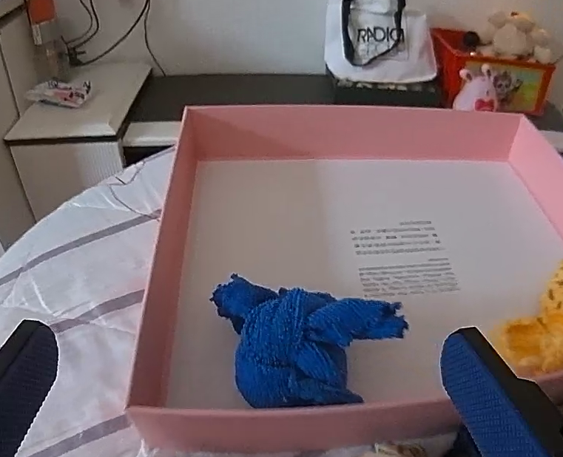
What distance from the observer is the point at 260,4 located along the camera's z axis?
1.089m

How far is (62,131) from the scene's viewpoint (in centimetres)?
96.1

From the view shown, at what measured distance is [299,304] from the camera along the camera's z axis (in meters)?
0.257

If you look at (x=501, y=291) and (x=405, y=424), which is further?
(x=501, y=291)

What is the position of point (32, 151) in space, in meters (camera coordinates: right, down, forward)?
(-0.582, -0.174, 0.969)

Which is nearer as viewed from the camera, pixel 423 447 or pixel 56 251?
pixel 423 447

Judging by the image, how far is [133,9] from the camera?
1079 millimetres

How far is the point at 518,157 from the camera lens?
0.449 m

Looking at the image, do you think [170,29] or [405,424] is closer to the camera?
[405,424]

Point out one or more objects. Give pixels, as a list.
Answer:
- pink tray (164, 263)

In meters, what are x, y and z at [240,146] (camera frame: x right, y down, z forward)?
(-0.039, -0.078, 0.440)

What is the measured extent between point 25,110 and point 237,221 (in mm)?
973

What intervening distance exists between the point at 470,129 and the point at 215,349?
1.089 feet

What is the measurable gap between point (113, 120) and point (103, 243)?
71.5 cm

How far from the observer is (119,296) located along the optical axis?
0.329 meters

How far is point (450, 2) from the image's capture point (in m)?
1.081

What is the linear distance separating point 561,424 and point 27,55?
4.255 ft

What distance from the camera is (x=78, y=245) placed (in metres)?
0.367
